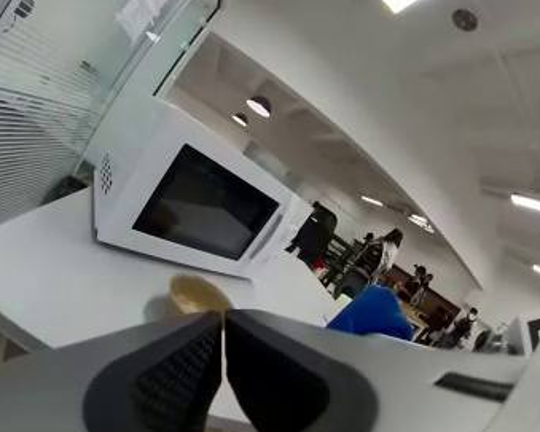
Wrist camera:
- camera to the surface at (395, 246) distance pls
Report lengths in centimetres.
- 314.4 centimetres
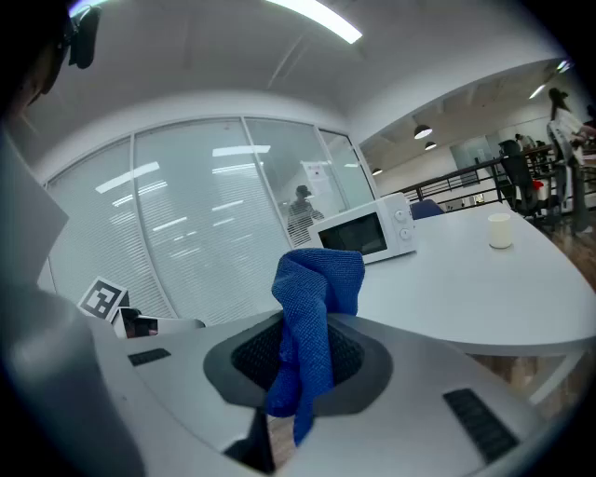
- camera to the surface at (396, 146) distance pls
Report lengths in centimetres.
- 242.7 centimetres
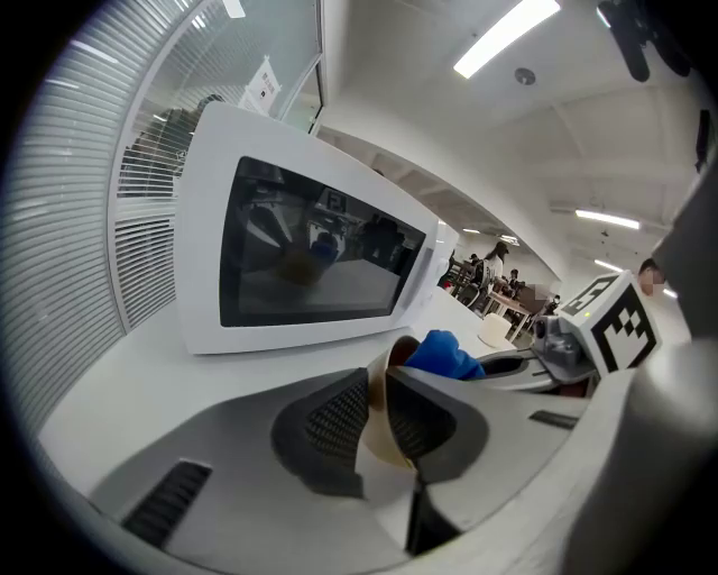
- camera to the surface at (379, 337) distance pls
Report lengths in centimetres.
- 32.6 centimetres
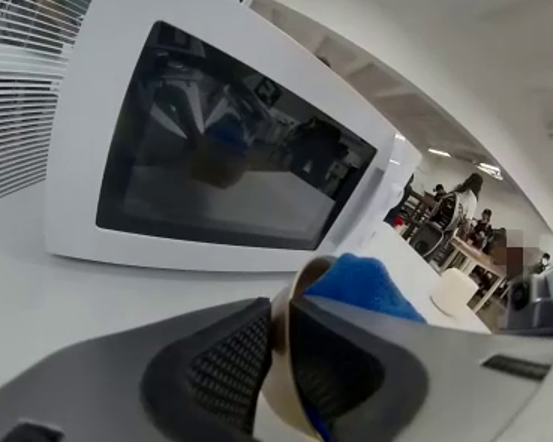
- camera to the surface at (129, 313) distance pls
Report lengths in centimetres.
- 15.1 centimetres
